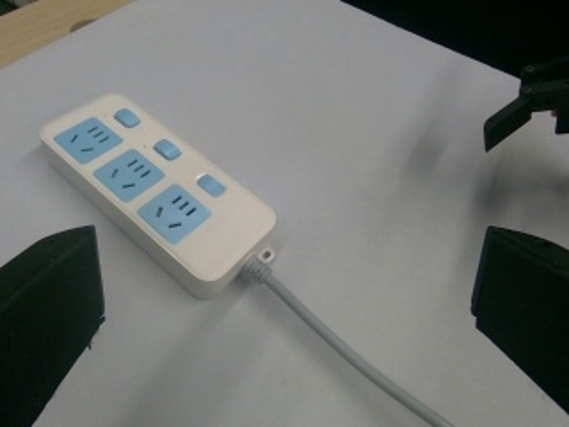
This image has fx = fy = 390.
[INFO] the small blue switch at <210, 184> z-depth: 0.259 m
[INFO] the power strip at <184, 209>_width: 0.074 m
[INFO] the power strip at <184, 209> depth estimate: 0.244 m
